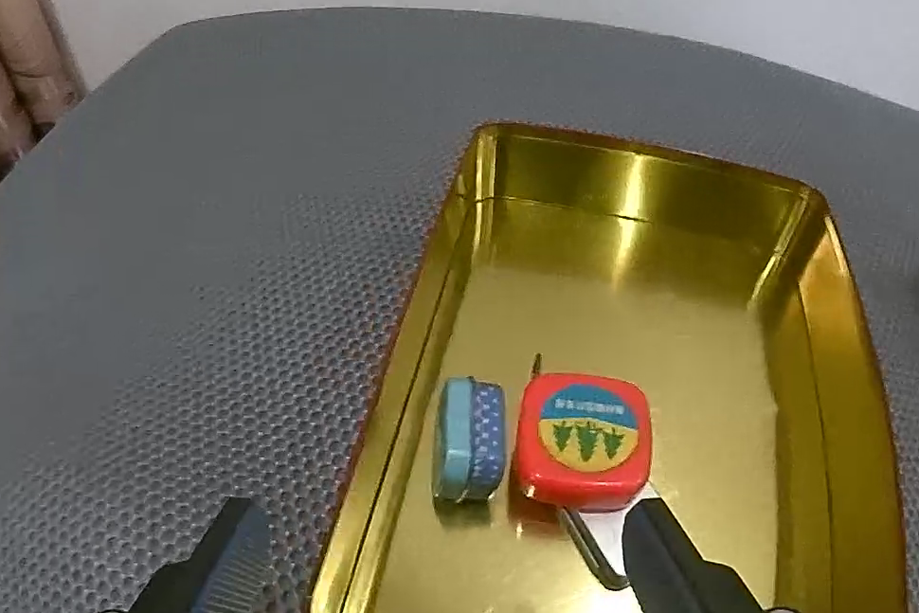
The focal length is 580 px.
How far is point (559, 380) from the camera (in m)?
0.19
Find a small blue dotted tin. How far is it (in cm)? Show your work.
Location: (473, 441)
Edges: (469, 377), (469, 503)
Span in pixels = 503 - 377 = 126 px
Actual span ≈ 4.1 cm
Depth = focal length · actual span / span in pixels = 580 · 4.1 / 126 = 18.9 cm
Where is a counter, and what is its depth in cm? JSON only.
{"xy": [184, 297], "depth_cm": 26.1}
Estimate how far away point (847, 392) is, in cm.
18.7
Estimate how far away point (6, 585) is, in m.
0.17
